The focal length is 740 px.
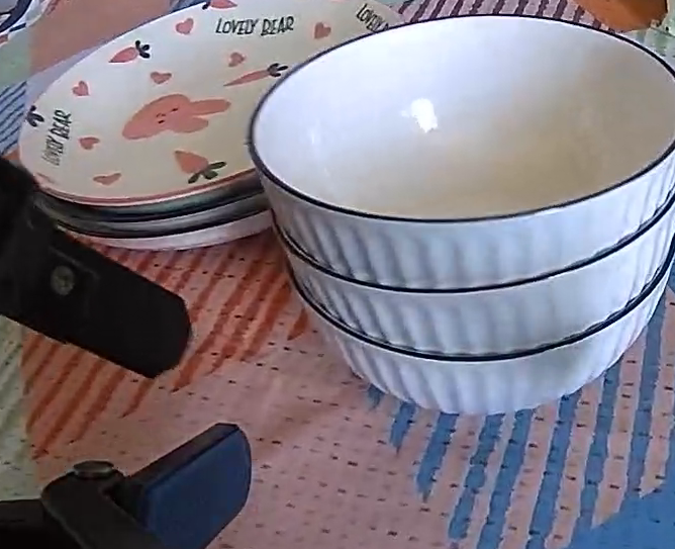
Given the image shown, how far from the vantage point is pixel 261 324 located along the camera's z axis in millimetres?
291

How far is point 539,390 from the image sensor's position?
193mm

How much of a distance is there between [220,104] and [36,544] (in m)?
0.319

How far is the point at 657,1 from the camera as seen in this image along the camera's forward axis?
0.450 metres

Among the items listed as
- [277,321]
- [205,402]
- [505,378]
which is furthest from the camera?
[277,321]

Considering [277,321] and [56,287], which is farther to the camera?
[277,321]

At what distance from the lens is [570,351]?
18.3cm

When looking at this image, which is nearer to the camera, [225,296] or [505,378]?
[505,378]

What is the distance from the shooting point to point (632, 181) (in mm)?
155

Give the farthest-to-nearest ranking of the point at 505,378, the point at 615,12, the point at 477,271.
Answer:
the point at 615,12
the point at 505,378
the point at 477,271

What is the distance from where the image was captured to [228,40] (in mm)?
424

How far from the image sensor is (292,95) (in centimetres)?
22.5

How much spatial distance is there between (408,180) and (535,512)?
0.112 metres

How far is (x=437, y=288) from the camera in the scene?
0.170 m

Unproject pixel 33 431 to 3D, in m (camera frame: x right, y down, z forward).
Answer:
(-0.119, 0.059, 0.272)

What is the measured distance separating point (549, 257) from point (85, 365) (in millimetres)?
203

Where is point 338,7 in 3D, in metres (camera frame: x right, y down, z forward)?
(-0.003, -0.146, 0.399)

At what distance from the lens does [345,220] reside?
0.167m

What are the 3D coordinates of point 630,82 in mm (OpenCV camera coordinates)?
(86, -58, 209)

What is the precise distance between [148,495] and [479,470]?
0.480 feet

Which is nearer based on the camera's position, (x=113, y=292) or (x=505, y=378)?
(x=113, y=292)

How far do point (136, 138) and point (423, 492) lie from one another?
240 millimetres

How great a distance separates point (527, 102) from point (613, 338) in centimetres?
9.0
